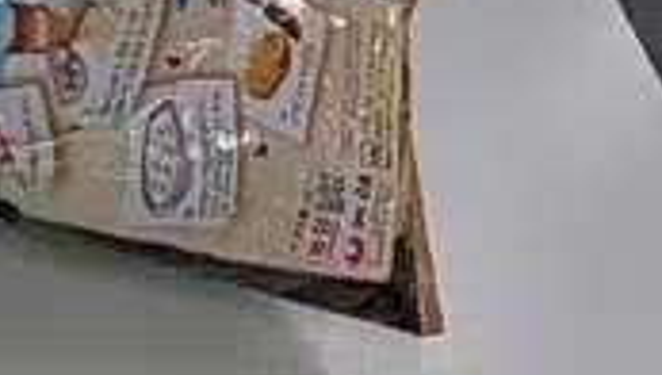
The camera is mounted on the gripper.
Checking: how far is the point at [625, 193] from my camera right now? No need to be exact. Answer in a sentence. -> Its depth is about 458mm.
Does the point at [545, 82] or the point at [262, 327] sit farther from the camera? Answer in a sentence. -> That would be the point at [545, 82].
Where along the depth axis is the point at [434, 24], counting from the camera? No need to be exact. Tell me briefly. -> Maybe 455mm.
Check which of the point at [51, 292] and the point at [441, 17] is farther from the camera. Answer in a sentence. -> The point at [441, 17] sits farther back.
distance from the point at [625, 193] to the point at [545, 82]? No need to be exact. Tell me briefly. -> Around 75mm, point to point.
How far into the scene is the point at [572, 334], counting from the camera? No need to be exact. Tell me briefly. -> 359mm from the camera.
